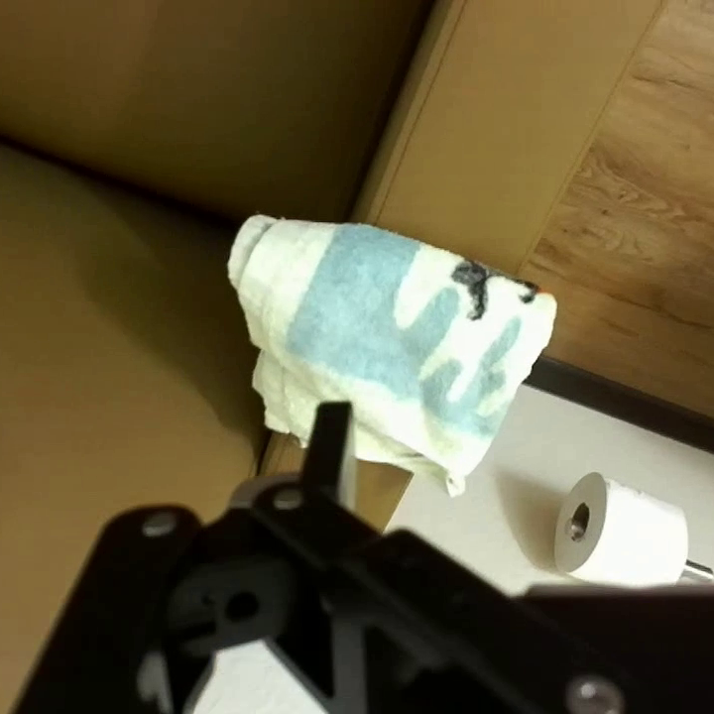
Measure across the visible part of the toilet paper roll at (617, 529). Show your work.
Physical span ≈ 16.0 cm
Edge pixels: (554, 524), (688, 535)
Apparent span = √((688 - 554)² + (535 - 524)²) = 134 px
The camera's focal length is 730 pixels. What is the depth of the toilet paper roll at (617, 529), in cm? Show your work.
Distance = focal length · physical span / apparent span = 730 · 16.0 / 134 = 87.2 cm
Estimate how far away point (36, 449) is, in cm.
46.3
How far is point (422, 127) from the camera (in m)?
0.396
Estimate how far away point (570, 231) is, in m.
1.159
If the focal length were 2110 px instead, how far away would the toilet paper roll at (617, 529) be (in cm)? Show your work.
Distance = focal length · physical span / apparent span = 2110 · 16.0 / 134 = 251.9 cm
